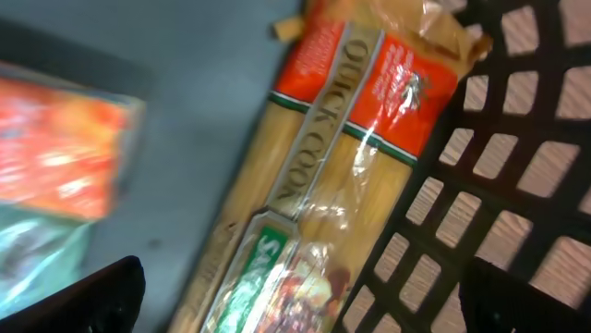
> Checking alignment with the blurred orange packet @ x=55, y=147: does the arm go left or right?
Left
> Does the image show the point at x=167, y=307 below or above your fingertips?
Below
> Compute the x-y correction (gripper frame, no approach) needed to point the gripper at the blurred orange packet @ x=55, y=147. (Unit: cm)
Left 9.6 centimetres, then up 2.7 centimetres
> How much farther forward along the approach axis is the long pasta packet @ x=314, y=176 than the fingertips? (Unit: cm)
5.3 centimetres
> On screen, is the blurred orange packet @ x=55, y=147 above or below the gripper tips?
Above
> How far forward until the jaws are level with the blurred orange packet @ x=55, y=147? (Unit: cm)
4.0 centimetres
